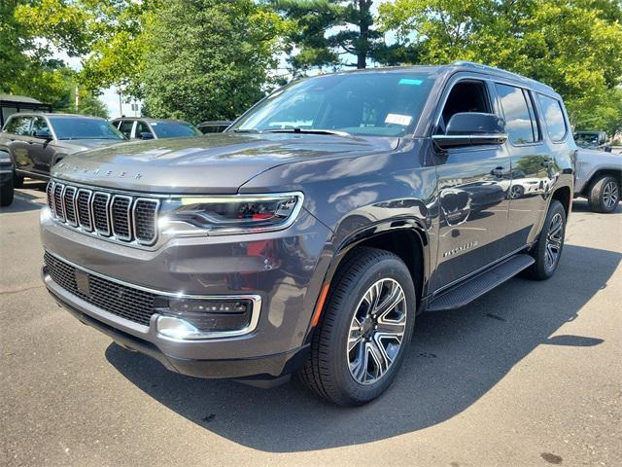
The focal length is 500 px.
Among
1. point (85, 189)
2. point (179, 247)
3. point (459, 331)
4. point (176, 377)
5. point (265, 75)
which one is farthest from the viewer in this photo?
point (265, 75)

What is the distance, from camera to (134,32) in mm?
23469

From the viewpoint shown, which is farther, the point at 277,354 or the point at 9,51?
the point at 9,51

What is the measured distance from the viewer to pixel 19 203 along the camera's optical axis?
962cm

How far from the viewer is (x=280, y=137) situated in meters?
3.19

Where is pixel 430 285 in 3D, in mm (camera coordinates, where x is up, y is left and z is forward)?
(-334, -765, 3234)

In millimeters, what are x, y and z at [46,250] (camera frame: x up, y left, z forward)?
(-103, 1603, 3047)

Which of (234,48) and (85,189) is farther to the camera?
(234,48)

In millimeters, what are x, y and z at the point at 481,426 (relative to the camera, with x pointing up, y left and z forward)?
(-1028, -909, 2684)

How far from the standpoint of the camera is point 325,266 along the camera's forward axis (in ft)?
7.67

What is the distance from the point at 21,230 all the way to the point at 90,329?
171 inches

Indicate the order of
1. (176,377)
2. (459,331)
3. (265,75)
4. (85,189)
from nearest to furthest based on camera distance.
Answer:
1. (85,189)
2. (176,377)
3. (459,331)
4. (265,75)

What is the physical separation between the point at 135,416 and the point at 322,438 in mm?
1001

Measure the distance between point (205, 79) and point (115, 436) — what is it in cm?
1895

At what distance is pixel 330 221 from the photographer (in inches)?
92.6

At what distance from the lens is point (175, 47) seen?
20234 millimetres

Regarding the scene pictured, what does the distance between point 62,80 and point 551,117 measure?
21.7 m

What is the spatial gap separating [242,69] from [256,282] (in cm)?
1980

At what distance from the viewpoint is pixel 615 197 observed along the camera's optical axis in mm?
10914

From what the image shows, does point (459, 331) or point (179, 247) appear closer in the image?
point (179, 247)

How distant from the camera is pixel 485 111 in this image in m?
3.95

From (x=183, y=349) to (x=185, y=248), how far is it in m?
0.44

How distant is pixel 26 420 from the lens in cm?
261
